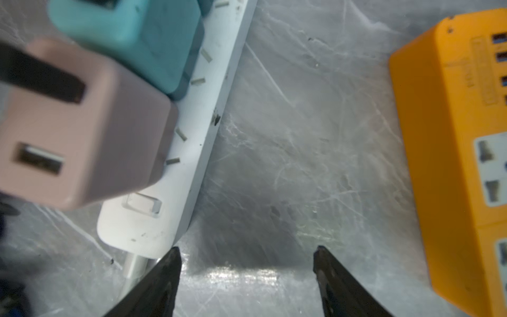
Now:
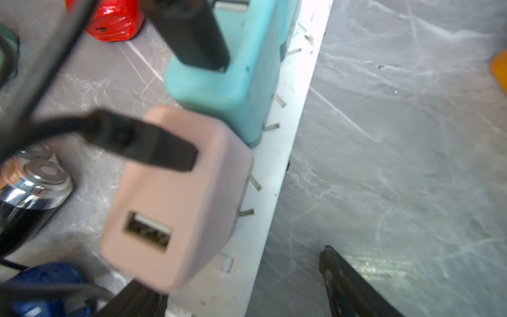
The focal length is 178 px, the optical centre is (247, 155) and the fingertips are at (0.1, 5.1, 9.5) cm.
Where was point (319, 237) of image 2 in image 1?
[230, 179]
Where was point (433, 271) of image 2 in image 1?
[308, 210]
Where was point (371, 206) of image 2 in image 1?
[276, 159]
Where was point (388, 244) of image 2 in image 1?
[282, 189]
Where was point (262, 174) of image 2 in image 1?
[188, 126]
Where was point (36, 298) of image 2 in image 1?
out of view
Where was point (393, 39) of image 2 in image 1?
[326, 14]
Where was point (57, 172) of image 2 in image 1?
out of view
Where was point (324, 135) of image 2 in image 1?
[250, 92]
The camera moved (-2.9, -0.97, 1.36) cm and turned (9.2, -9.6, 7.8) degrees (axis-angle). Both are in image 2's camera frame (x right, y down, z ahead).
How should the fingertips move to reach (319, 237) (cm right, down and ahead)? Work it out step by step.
In image 1: (230, 179)
Lens distortion: small
Corrected for the turn = (230, 179) rotated by (-9.2, 9.6, -7.8) degrees = (265, 209)
Parallax in x = 265 − 319 = -54 px
Pixels from centre = 265 − 247 = 18 px
Depth = (focal length × move right − pixels from centre × move ahead) ÷ parallax = (178 × (-2.9) − 18 × 1.36) ÷ (-54) = (-516.2 − 24.48) ÷ (-54) = -540.68 ÷ (-54) = 10.0 cm
Right of the camera ≈ 4.0 cm
Down from the camera ≈ 4.3 cm
Offset = (right, down, depth) − fingertips = (4.0, 4.3, 10.0) − (0.1, 5.1, 9.5) = (3.9, -0.8, 0.5) cm
Would the fingertips close on that exact spot? maybe
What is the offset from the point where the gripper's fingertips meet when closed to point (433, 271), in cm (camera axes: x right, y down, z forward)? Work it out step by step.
In image 1: (308, 210)
Lens distortion: small
Corrected for the turn = (308, 210) rotated by (-9.2, 9.6, -7.8) degrees = (360, 237)
Parallax in x = 360 − 433 = -73 px
Pixels from centre = 360 − 247 = 113 px
Depth = (focal length × move right − pixels from centre × move ahead) ÷ parallax = (178 × (-2.9) − 113 × 1.36) ÷ (-73) = (-516.2 − 153.68) ÷ (-73) = -669.88 ÷ (-73) = 9.2 cm
Right of the camera ≈ 9.6 cm
Down from the camera ≈ 5.6 cm
Offset = (right, down, depth) − fingertips = (9.6, 5.6, 9.2) − (0.1, 5.1, 9.5) = (9.5, 0.5, -0.3) cm
Would the fingertips close on that exact spot? no
